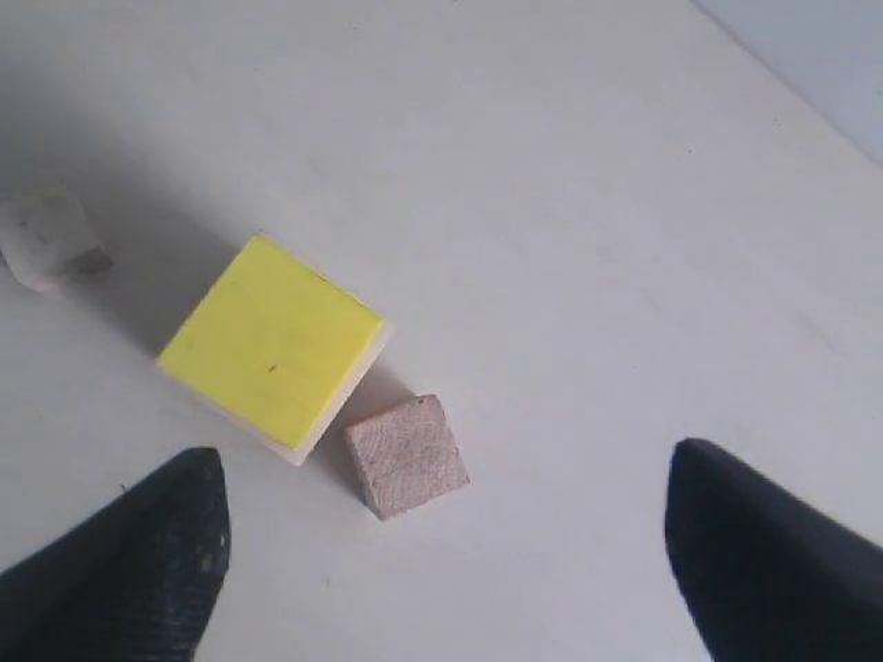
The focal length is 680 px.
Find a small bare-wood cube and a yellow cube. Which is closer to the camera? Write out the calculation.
Small bare-wood cube: pixel (406, 454), depth ≈ 34.5 cm
Yellow cube: pixel (278, 345), depth ≈ 25.3 cm
Compare the depths: 25.3 < 34.5
Answer: yellow cube
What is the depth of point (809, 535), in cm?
8.5
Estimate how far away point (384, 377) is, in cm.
39.9
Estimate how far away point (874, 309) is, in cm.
48.7
